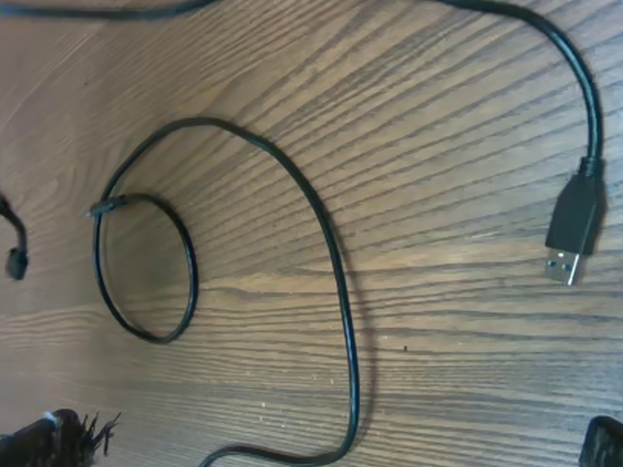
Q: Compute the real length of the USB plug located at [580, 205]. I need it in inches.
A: Approx. 1.9 inches.
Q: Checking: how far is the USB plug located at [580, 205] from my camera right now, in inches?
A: Approx. 7.6 inches.
